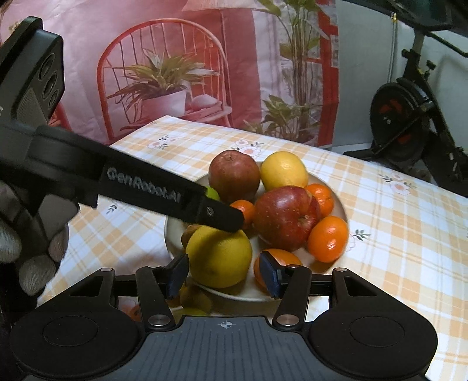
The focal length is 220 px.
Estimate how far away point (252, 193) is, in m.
0.25
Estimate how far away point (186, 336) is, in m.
0.05
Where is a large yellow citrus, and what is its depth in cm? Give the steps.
Position in the image: (281, 170)
Opposite edges: (260, 172), (305, 167)
Size in pixels = √((305 − 260)² + (172 − 167)²) = 45 px
Physical size ≈ 5.3 cm
Depth = focal length × physical size ÷ size in pixels = 220 × 5.3 ÷ 45 = 25.9 cm
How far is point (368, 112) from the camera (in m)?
1.12
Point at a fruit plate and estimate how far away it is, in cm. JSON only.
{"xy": [247, 290], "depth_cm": 18.1}
